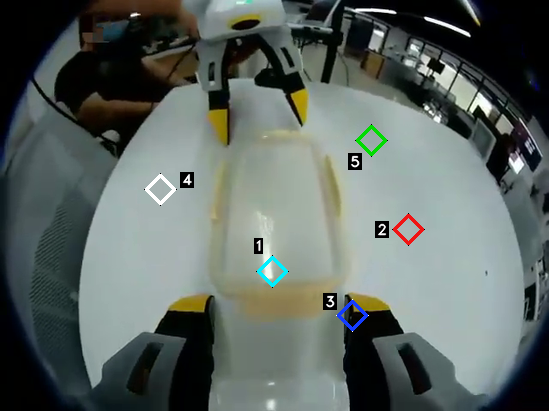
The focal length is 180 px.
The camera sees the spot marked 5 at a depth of 0.246 m.
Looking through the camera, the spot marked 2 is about 0.169 m away.
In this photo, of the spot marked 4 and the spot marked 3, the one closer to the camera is the spot marked 3.
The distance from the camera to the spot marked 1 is 0.138 m.
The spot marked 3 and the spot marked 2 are 0.148 m apart.
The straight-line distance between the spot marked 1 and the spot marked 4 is 0.147 m.
